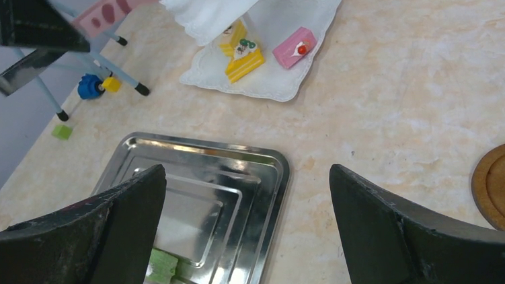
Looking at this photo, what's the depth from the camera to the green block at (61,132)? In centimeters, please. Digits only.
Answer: 64.7
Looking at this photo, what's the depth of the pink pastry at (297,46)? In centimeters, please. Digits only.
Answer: 45.8
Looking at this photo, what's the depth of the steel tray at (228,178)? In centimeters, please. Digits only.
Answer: 42.4
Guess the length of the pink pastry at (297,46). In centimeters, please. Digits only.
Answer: 6.8
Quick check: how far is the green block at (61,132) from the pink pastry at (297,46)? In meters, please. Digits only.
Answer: 0.553
